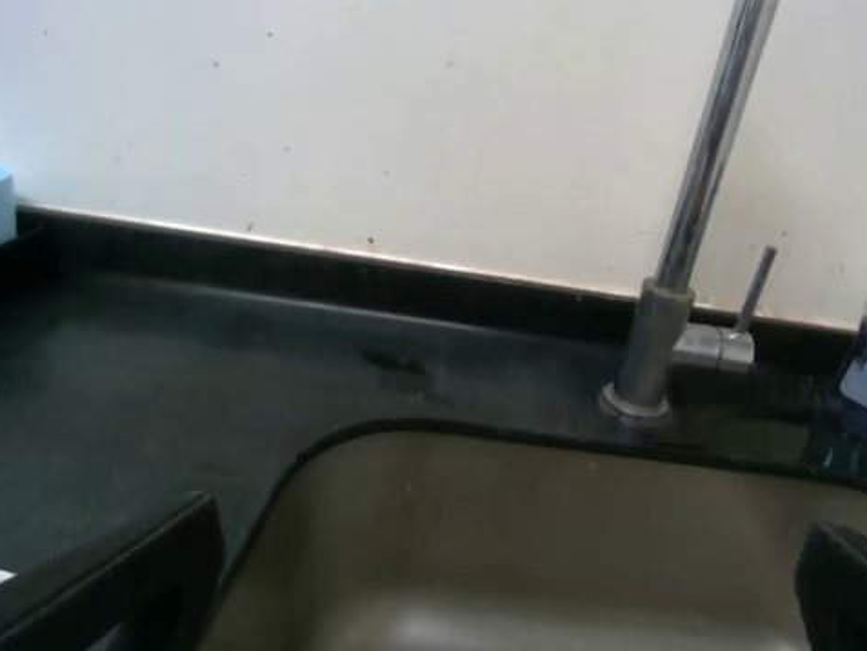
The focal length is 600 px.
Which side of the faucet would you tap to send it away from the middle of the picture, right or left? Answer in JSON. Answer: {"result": "left"}
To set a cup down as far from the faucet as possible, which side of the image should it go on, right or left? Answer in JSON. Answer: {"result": "left"}
